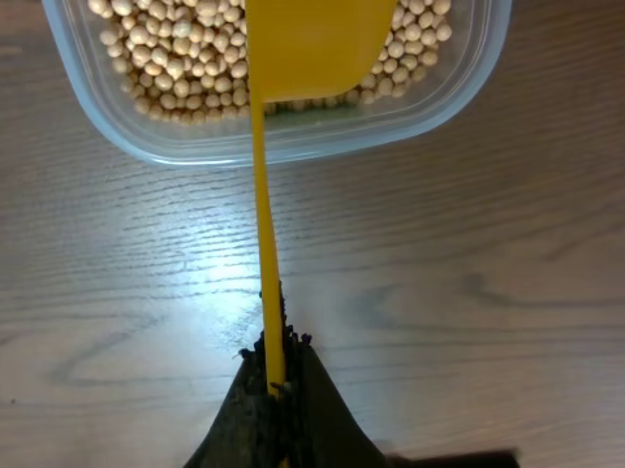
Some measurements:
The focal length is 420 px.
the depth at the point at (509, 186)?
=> about 27.1 cm
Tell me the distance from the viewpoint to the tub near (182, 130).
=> about 17.6 cm
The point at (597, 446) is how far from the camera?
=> about 40.6 cm
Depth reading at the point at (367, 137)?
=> about 17.1 cm
